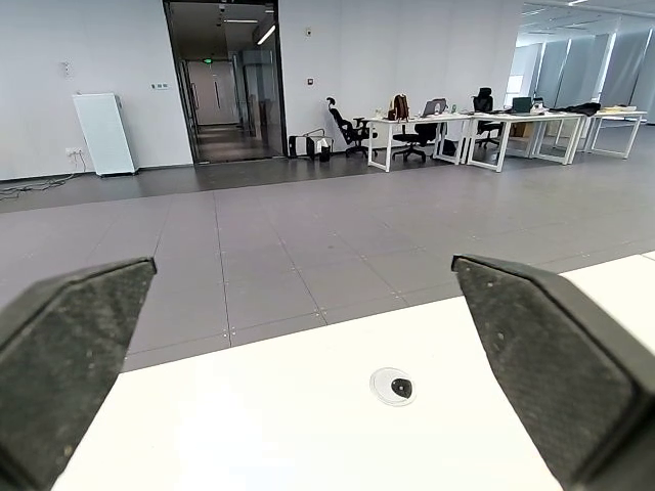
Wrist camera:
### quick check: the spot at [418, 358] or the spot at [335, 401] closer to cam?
spot at [335, 401]

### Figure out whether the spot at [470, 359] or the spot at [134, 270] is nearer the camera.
spot at [134, 270]

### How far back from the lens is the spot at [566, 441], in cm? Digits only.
5.6

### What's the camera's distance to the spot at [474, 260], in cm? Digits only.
8.6

